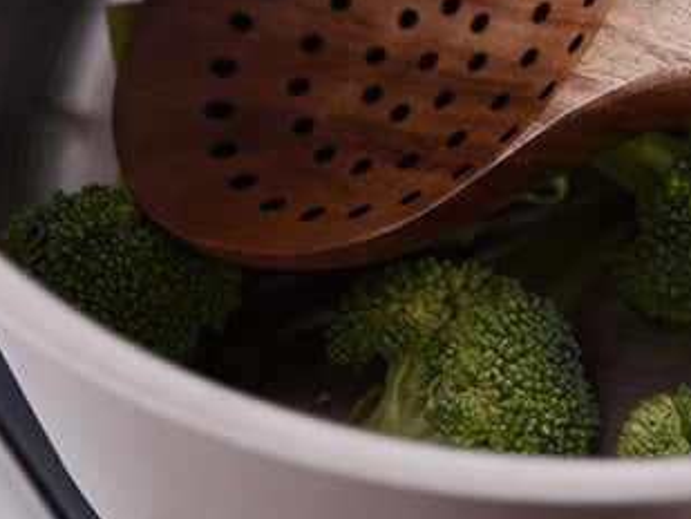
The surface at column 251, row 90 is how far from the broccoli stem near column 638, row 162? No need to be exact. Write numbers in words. sixty-one millimetres
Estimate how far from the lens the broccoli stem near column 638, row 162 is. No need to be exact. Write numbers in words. three hundred forty-nine millimetres
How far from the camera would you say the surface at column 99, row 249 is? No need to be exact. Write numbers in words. three hundred thirty-one millimetres
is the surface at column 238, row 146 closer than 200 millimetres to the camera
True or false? false
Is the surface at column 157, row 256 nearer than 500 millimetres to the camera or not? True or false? true
